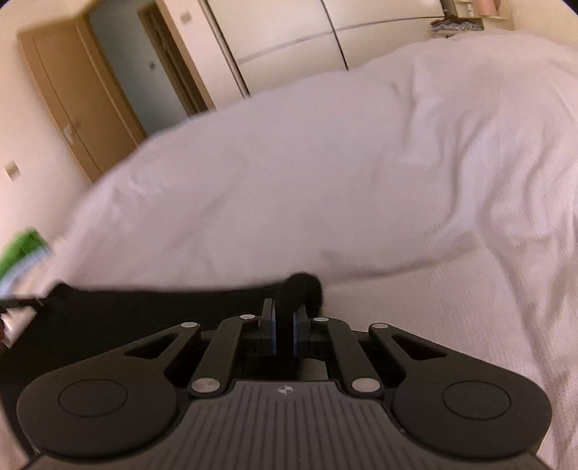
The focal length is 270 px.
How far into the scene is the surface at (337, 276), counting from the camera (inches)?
Looks like 8.6 inches.

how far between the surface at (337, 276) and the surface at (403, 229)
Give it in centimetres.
roughly 7.7 centimetres

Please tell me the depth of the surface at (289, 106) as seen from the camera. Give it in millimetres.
Maybe 669 millimetres.

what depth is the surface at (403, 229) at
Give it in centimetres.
I'd say 23.1 centimetres.

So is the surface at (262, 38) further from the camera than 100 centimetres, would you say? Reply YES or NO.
YES

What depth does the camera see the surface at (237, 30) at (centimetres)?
The camera is 163.8 centimetres from the surface at (237, 30).

